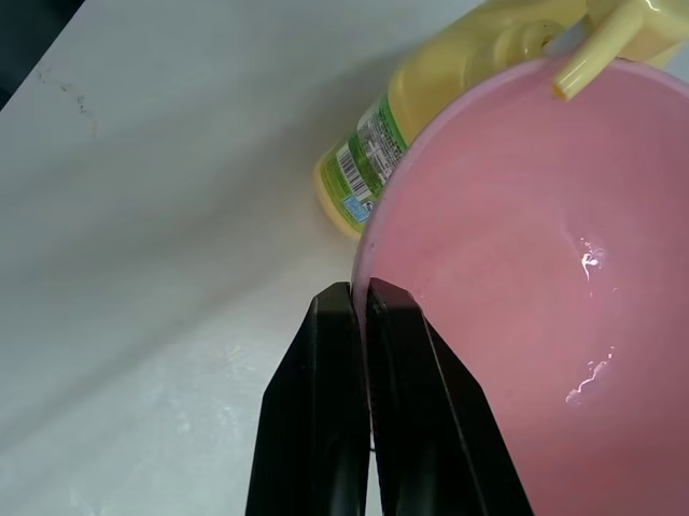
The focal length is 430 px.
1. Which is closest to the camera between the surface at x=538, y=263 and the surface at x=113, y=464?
the surface at x=538, y=263
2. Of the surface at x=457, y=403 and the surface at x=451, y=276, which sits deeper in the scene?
the surface at x=451, y=276
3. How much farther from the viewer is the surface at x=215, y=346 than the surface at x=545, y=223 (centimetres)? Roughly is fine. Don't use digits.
twelve centimetres
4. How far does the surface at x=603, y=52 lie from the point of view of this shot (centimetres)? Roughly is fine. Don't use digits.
nine centimetres
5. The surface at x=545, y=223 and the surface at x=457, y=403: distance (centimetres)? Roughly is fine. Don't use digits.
ten centimetres
